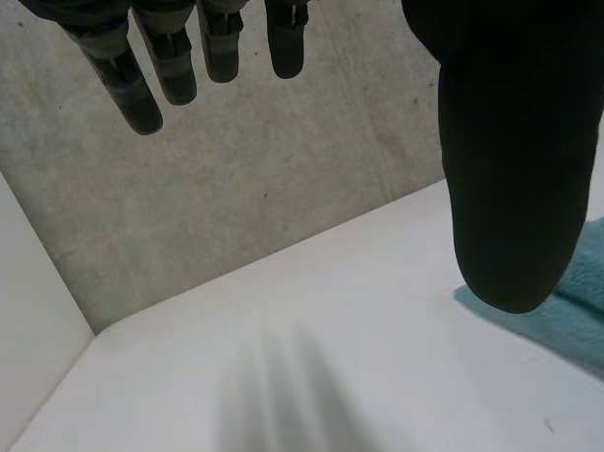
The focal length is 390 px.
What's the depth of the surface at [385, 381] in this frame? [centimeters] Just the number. 27
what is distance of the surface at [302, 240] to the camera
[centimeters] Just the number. 69
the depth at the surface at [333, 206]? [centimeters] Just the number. 69
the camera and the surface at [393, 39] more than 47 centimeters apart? Yes.
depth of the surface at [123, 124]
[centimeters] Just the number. 60
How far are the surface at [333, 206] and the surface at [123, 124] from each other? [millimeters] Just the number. 369
